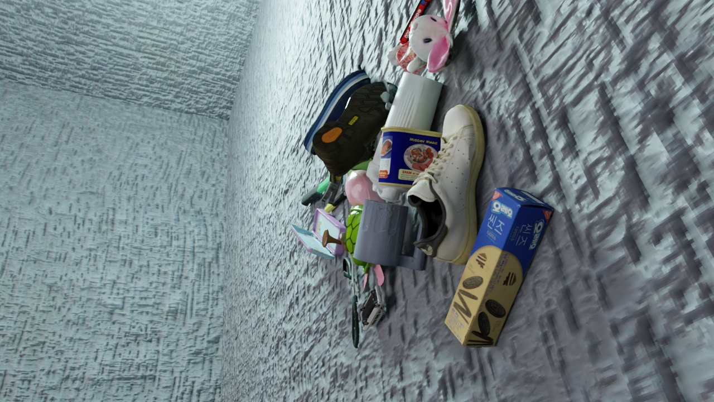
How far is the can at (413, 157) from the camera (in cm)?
83.6
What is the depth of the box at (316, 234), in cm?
131.2
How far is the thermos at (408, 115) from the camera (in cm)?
91.2
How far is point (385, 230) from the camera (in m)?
0.844
